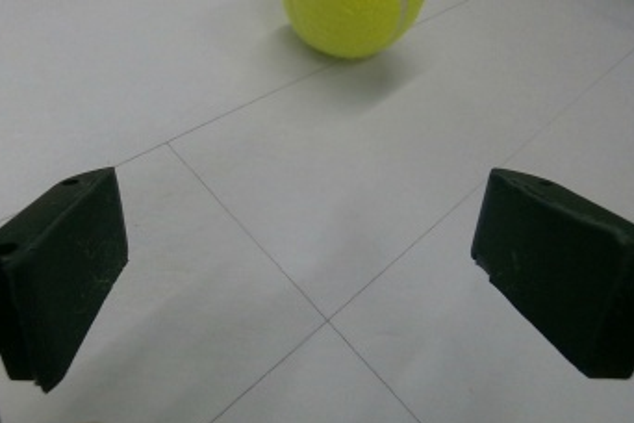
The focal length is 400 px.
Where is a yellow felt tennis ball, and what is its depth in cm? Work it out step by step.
Position in the image: (349, 28)
Opposite edges: (295, 29), (405, 29)
Size in the image = 405 - 295 = 110 px
Physical size ≈ 4.9 cm
Distance from the camera = focal length * physical size / size in the image = 400 * 4.9 / 110 = 17.8 cm
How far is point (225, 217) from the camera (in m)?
0.143
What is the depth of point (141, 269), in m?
0.129
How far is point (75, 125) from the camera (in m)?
0.157
